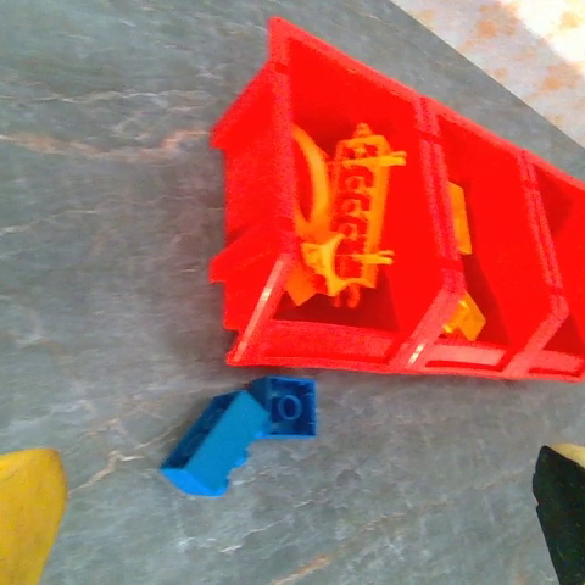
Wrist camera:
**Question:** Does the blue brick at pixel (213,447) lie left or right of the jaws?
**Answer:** left

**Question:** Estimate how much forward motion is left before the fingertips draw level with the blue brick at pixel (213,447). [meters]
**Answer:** about 0.097 metres

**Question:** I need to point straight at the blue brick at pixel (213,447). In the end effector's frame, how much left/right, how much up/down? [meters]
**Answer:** 0.038 metres to the left / 0.087 metres down

